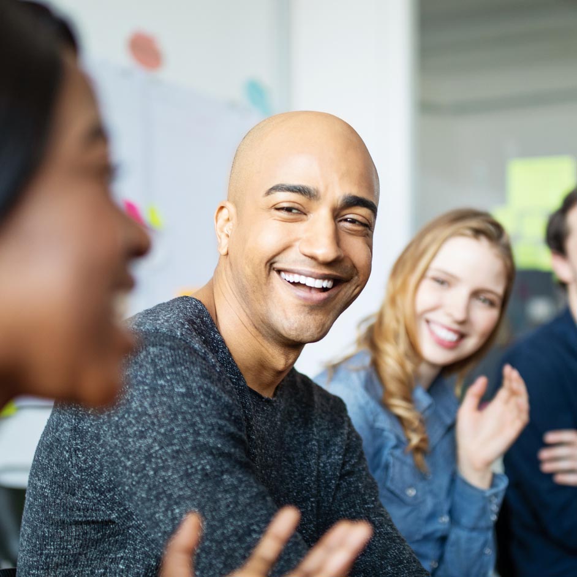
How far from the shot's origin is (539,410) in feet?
6.85

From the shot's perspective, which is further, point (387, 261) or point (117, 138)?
point (387, 261)

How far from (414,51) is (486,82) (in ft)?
1.48

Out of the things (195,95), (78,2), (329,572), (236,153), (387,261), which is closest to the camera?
(329,572)

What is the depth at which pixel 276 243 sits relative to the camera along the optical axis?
1.09 metres

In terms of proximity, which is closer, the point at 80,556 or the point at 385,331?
the point at 80,556

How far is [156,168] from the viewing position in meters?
2.77

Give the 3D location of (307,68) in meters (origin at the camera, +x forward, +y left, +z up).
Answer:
(3.60, -0.09, 1.06)

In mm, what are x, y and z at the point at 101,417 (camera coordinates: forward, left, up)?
(893, 222, -153)

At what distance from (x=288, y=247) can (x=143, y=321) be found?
25 cm

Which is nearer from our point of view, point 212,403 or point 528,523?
point 212,403

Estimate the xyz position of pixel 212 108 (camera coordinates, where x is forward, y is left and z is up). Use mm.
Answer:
(3072, 312, 736)

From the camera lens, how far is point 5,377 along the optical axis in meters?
0.53

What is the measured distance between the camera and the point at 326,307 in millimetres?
1127

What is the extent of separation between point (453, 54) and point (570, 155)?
0.80 metres

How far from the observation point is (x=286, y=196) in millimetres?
1086

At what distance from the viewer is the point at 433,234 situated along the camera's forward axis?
184 centimetres

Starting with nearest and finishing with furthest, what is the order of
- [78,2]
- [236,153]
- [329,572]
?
1. [329,572]
2. [236,153]
3. [78,2]

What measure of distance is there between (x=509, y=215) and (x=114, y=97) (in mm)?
2178

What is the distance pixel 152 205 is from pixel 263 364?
1723 mm

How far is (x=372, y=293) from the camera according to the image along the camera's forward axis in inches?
138

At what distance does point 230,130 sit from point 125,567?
2.44 m

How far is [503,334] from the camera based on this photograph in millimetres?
2844
